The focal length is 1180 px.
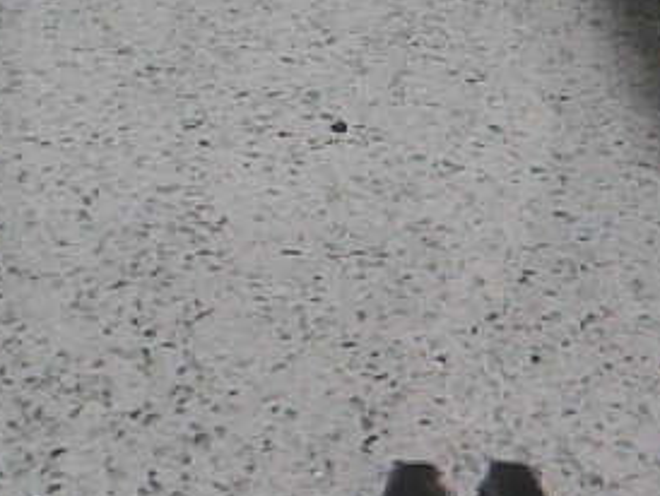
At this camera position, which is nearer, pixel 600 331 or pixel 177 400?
pixel 177 400

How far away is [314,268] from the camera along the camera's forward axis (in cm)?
22.1

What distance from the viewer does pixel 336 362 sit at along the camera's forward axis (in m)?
0.20

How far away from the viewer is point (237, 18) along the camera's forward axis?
0.30 meters

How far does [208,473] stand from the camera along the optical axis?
0.18m

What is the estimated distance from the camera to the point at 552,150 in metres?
0.26

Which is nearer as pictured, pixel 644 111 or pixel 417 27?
pixel 644 111

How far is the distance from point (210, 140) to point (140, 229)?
34mm

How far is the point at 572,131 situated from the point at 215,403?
11.8 centimetres

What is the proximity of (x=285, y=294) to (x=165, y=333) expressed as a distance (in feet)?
0.07

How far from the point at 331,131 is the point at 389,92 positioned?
0.02 meters

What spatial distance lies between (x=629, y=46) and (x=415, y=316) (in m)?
0.13

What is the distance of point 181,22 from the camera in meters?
0.29

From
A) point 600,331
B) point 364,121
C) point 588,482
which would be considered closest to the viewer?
point 588,482

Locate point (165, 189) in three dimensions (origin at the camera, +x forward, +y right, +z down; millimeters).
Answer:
(238, -32, -12)

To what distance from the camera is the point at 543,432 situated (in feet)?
0.63

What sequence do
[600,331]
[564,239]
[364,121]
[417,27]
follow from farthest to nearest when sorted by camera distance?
[417,27] > [364,121] > [564,239] > [600,331]

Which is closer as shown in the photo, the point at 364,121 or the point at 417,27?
the point at 364,121

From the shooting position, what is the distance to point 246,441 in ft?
0.61

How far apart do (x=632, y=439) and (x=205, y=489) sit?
0.07m

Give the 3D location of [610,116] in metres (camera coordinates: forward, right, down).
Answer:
(0.277, 0.067, -0.031)

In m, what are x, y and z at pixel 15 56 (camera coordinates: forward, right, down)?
(0.273, -0.069, -0.043)

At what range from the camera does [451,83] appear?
28.2cm
